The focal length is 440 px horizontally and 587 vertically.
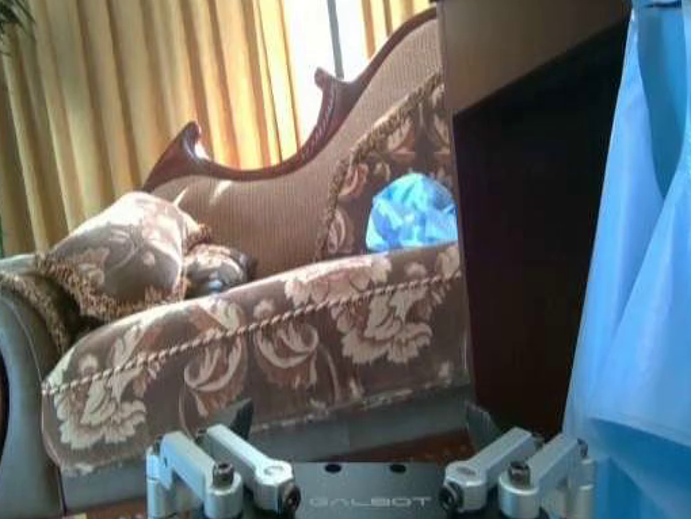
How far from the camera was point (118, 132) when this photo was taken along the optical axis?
2318 mm

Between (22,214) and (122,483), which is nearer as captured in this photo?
(122,483)

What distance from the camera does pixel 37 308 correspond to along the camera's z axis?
0.98 m

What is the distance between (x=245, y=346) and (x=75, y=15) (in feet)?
6.96

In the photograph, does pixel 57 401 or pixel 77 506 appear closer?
pixel 57 401

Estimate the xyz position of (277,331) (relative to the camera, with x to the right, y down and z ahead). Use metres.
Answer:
(-0.142, 0.111, 0.903)

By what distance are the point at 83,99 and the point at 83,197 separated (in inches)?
15.24

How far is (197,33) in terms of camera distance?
2.29 metres

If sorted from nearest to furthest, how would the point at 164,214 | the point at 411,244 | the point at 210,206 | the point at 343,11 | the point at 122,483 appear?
the point at 122,483 < the point at 411,244 < the point at 164,214 < the point at 210,206 < the point at 343,11

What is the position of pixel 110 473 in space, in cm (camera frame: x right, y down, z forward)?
(-53.8, 36.7, 98.1)

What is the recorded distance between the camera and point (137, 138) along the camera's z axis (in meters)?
2.32

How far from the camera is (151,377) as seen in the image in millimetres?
895

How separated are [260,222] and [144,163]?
99.5cm

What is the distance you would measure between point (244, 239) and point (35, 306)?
81.5 cm

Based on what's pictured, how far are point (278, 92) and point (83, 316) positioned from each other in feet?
4.93

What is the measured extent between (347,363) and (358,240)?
61.2 cm

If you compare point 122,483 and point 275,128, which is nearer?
point 122,483

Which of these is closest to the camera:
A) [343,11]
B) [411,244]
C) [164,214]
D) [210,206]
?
[411,244]

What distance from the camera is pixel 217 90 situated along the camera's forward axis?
7.617ft

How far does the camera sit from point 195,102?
7.615 feet

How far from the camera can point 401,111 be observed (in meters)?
1.58

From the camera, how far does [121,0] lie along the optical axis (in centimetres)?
226.5

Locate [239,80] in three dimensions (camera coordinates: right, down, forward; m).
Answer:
(-0.564, -0.708, 2.322)
